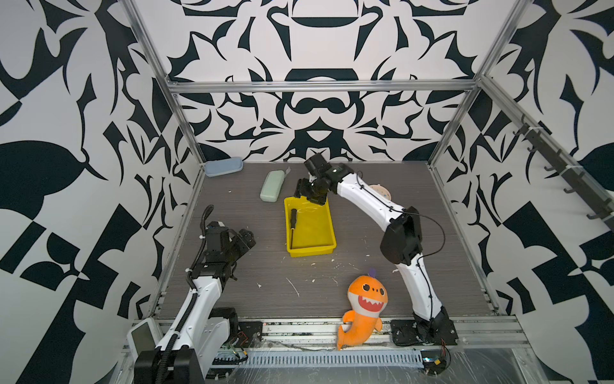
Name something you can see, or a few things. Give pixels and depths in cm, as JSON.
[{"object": "black handled screwdriver", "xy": [294, 211], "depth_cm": 102.8}, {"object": "orange shark plush toy", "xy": [366, 293], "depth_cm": 75.2}, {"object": "green zippered case", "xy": [271, 188], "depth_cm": 108.5}]
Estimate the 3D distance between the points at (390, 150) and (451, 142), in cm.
27.2
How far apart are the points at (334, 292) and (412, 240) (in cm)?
37.1
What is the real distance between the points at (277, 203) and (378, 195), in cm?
56.1
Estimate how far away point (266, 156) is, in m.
1.258
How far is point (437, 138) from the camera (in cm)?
117.2
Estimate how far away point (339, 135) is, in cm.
116.7
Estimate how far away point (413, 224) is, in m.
0.580
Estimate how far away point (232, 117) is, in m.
1.082
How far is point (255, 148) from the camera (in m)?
1.210
